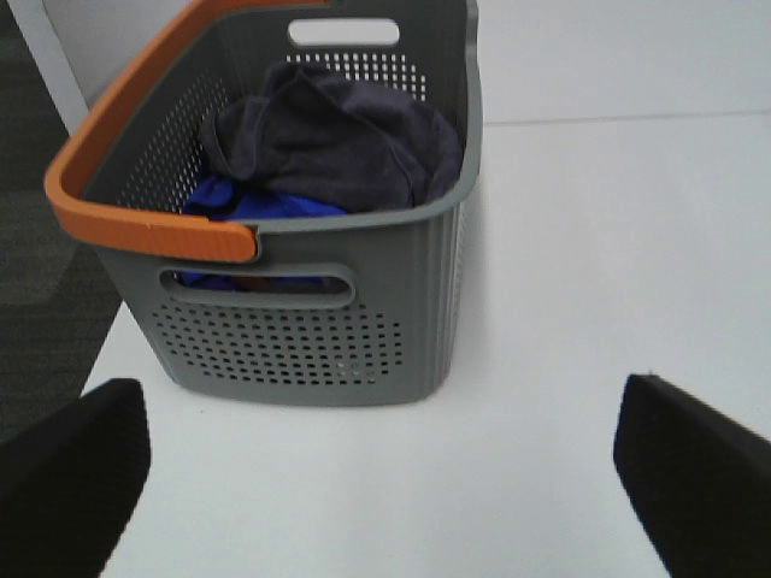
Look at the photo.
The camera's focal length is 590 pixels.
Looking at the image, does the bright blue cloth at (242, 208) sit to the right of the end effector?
no

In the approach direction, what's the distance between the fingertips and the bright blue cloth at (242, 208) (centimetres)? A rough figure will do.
Approximately 42 centimetres.

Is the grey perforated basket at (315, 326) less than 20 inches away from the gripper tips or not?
yes

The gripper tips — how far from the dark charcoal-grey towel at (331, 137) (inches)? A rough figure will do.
That's about 17 inches.

